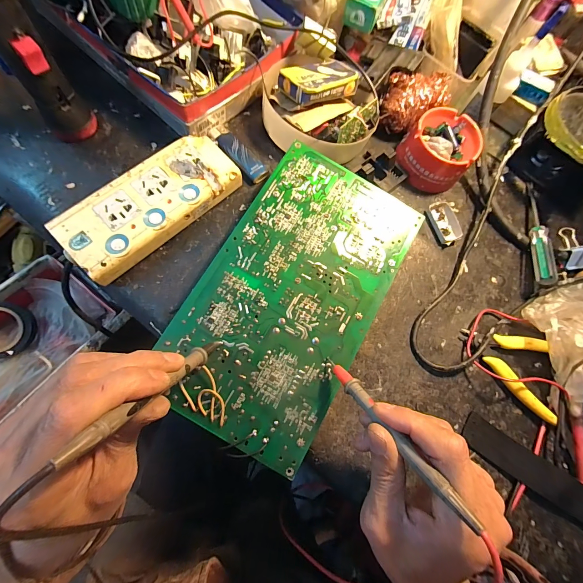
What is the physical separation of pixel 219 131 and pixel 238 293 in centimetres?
20.1

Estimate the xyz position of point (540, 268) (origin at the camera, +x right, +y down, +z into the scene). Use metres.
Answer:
(0.279, -0.026, 0.324)

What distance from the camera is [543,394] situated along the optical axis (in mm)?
314

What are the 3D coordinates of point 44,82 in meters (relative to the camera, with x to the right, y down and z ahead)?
(-0.223, -0.189, 0.262)

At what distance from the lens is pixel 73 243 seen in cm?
25.7

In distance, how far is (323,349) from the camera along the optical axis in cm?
26.2

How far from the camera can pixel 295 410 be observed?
24.9 cm

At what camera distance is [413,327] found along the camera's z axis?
0.310 meters

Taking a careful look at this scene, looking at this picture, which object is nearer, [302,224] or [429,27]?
[302,224]

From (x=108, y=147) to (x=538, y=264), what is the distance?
49.8 centimetres

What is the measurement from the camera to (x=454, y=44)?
1.135 feet

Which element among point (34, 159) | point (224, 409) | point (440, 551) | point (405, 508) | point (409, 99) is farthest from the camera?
point (409, 99)

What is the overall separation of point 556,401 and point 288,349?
28.8cm

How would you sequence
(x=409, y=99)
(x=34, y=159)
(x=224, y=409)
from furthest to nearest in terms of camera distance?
(x=409, y=99) → (x=34, y=159) → (x=224, y=409)

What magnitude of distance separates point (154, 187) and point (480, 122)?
372 mm

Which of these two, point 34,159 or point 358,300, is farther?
point 34,159

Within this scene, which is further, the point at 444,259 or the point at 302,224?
the point at 444,259

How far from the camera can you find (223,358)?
25.1cm

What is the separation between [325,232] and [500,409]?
0.855 ft

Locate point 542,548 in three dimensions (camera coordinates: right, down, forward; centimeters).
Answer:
(23.7, 24.2, 27.4)

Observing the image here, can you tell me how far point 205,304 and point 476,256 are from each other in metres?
0.317

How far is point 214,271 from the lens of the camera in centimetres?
26.7

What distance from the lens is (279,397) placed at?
0.249 m
